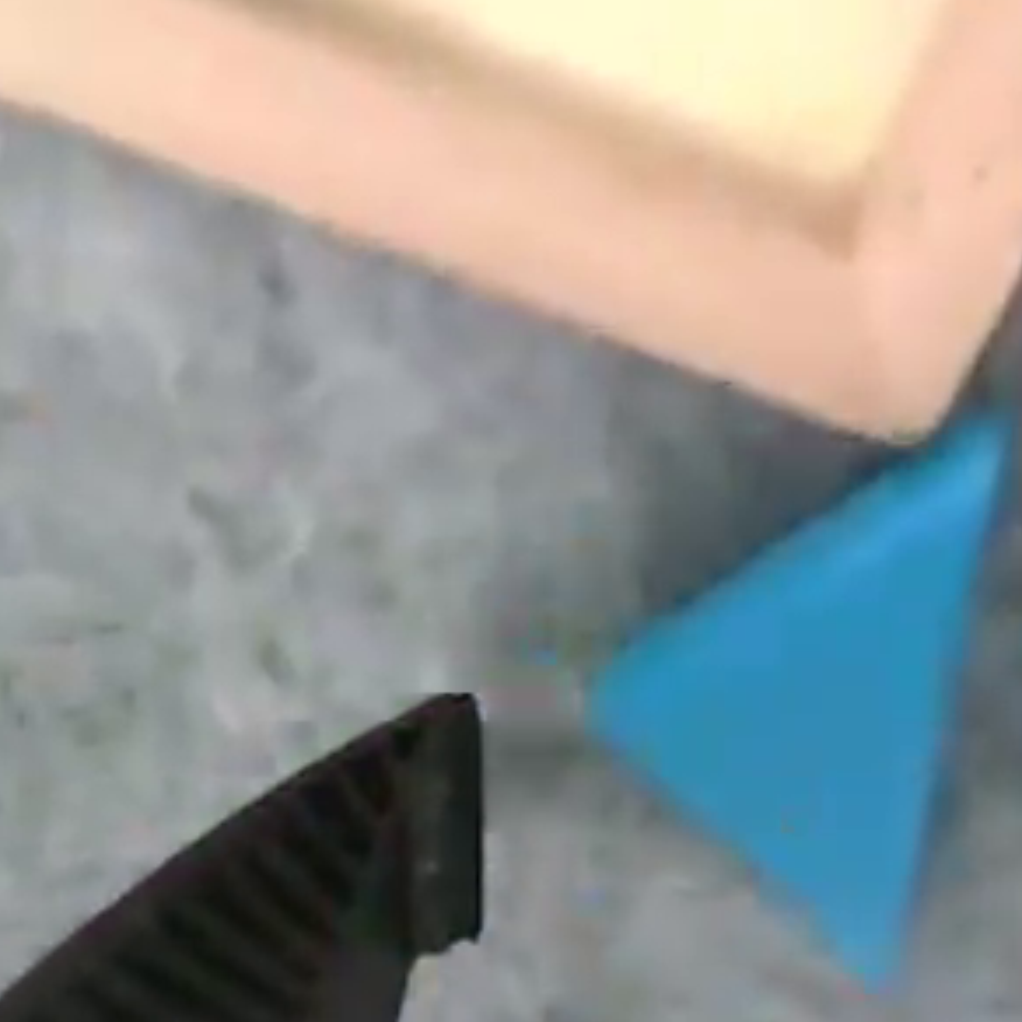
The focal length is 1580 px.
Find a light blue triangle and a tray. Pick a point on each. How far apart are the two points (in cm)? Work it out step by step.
Light blue triangle: at (820, 712), depth ≈ 11.9 cm
Tray: at (491, 222), depth ≈ 10.6 cm
Gap in the image plane ≈ 4.2 cm
Depth gap = 11.9 - 10.6 = 1.3 cm
Straight-line distance = sqrt(gap in the image plane^2 + depth gap^2) = sqrt(4.2^2 + 1.3^2) = 4.4 cm
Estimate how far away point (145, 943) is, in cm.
9.8
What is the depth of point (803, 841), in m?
0.125
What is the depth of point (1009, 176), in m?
0.102
